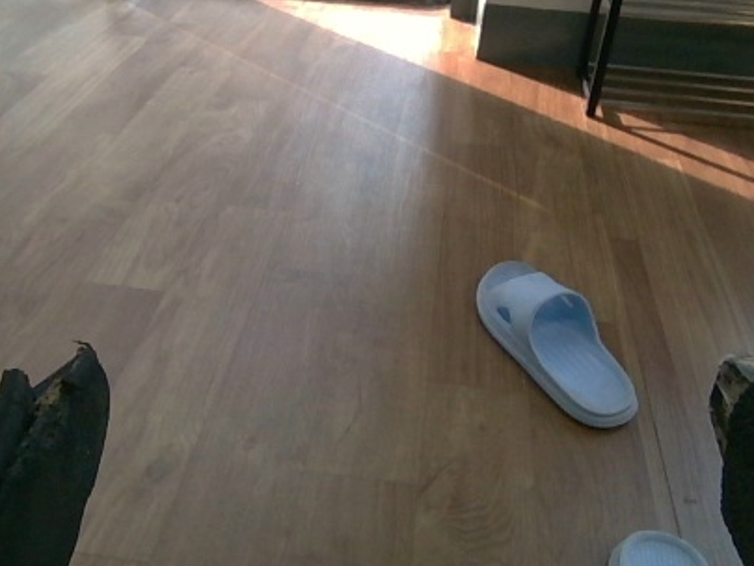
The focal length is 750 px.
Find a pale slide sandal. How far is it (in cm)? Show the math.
Position in the image: (542, 321)
Edges: (491, 268), (630, 415)
Span in pixels = √((630 - 491)² + (415 - 268)²) = 202 px
Actual span ≈ 23.7 cm
Depth = focal length · actual span / span in pixels = 750 · 23.7 / 202 = 88.0 cm
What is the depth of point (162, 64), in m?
1.471
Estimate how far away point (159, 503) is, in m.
0.658
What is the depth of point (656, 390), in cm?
78.7
